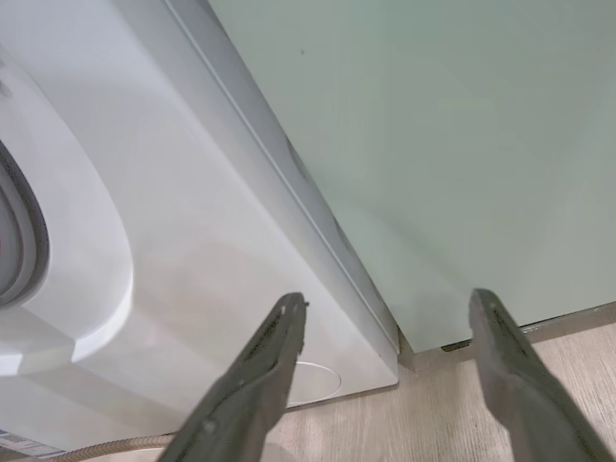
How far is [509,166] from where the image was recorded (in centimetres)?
25.7

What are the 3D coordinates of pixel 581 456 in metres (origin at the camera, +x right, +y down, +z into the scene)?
(0.041, 0.035, 0.054)

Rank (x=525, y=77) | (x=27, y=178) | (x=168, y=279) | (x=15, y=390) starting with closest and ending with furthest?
(x=525, y=77) < (x=27, y=178) < (x=168, y=279) < (x=15, y=390)

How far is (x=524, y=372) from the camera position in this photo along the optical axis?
0.071 m

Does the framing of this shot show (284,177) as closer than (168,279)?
Yes

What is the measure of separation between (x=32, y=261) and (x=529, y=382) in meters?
0.402

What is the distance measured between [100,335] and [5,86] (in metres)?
0.253

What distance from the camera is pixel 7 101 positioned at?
0.267 metres

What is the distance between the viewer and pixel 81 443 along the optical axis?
63.1 centimetres

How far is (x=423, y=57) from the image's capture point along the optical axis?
0.702ft

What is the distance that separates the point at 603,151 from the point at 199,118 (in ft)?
0.852

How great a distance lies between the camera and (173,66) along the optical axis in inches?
9.09

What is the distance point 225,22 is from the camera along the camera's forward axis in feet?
0.695

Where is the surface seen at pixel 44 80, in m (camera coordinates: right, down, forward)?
(-0.136, -0.078, 0.235)

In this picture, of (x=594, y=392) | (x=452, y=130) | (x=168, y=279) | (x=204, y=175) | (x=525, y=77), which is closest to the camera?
(x=525, y=77)

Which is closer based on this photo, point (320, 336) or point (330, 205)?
point (330, 205)

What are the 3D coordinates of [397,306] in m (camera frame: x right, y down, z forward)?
(0.083, 0.072, 0.370)

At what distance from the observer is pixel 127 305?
38.7 cm

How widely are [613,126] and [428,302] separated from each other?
0.209 m

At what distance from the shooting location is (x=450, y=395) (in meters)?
0.464

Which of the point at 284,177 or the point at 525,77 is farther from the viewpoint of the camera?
the point at 284,177

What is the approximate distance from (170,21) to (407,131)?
0.462 feet

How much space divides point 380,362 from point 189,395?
0.756ft
